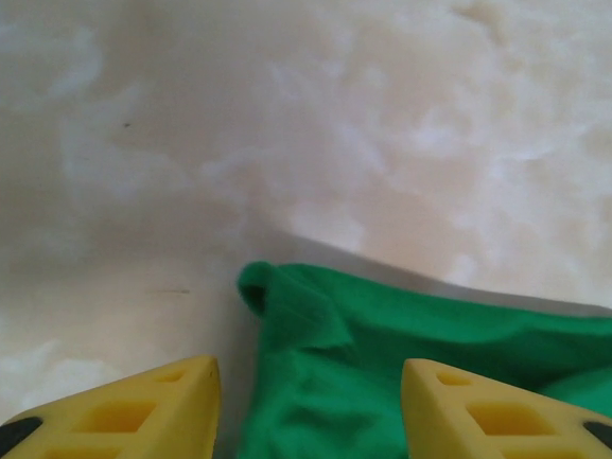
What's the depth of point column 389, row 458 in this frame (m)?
About 0.143 m.
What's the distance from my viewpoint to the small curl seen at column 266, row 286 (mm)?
About 132 mm.
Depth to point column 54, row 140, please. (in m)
About 0.114 m.
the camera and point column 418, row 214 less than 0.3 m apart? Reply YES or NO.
YES.
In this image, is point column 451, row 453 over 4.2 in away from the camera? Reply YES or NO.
NO.
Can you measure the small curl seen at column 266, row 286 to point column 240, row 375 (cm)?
About 3.0 cm.
